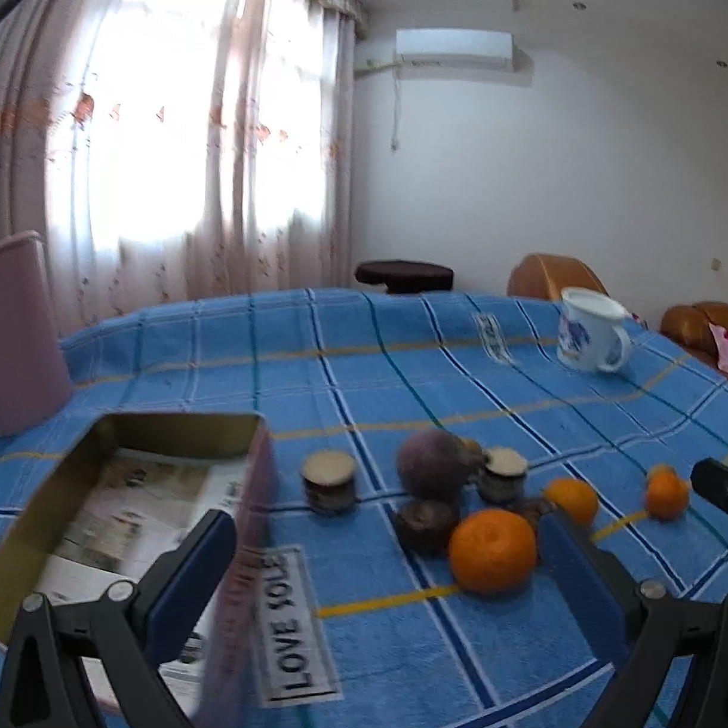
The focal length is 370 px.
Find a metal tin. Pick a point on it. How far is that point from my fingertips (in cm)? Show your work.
Where the fingertips would meet: at (384, 503), depth ≈ 13.1 cm
Metal tin: at (328, 473), depth ≈ 21.6 cm
Ahead = object depth - fingertip depth = 21.6 - 13.1 = 8.5 cm
Right of the fingertips ≈ -3.4 cm
Down from the fingertips ≈ 0.4 cm
Straight-line distance = sqrt(ahead^2 + right^2 + down^2) = sqrt(8.5^2 + (-3.4)^2 + 0.4^2) = 9.2 cm
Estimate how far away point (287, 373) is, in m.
0.391
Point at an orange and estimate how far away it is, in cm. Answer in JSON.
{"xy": [493, 546], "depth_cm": 16.5}
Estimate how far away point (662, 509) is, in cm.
20.8
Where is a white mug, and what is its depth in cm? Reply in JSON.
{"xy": [593, 338], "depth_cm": 41.8}
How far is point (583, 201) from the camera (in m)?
1.926
